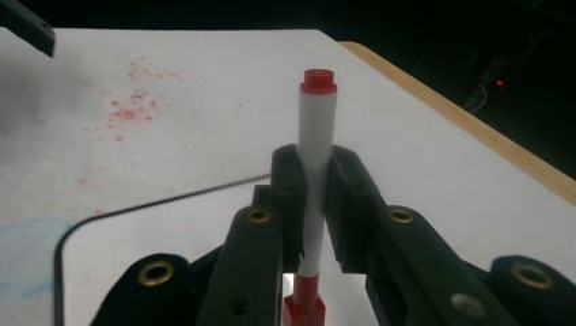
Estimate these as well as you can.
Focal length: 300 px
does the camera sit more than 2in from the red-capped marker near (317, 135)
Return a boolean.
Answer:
True
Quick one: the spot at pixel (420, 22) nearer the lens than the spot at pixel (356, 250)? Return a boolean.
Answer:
False
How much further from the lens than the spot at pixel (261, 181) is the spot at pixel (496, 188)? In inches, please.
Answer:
Approx. 2.2in
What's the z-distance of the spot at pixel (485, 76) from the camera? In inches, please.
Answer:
Approx. 62.3in
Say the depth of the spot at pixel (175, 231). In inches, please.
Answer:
Approx. 6.6in
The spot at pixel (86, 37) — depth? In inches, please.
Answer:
Approx. 12.9in
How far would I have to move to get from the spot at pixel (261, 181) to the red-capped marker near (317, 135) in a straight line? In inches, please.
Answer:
Approx. 5.0in
